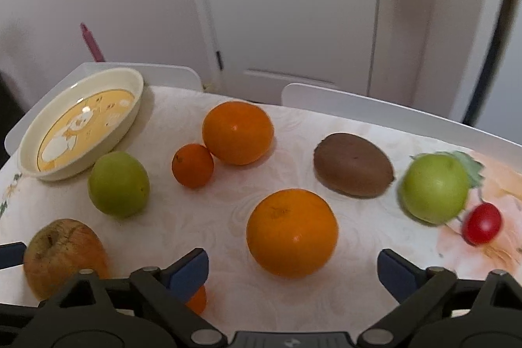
Query: Quick check: width of the kiwi in centimetres?
Result: 4.5 cm.
Query: How long is it, the kiwi in centimetres?
Result: 6.5 cm.
Query: Length of the straight line joining the red cherry tomato at pixel (x=483, y=222) and the smaller orange fruit at pixel (x=192, y=162) in centimetres?
Result: 23.2 cm.
Query: What is the distance between the green apple at pixel (x=433, y=191) and the kiwi at pixel (x=348, y=164), measured point to point in centimetres?
Result: 6.5 cm.
Query: Which lies at a shorter distance from the camera: the red cherry tomato or the smaller orange fruit at pixel (x=192, y=162)?
Result: The red cherry tomato.
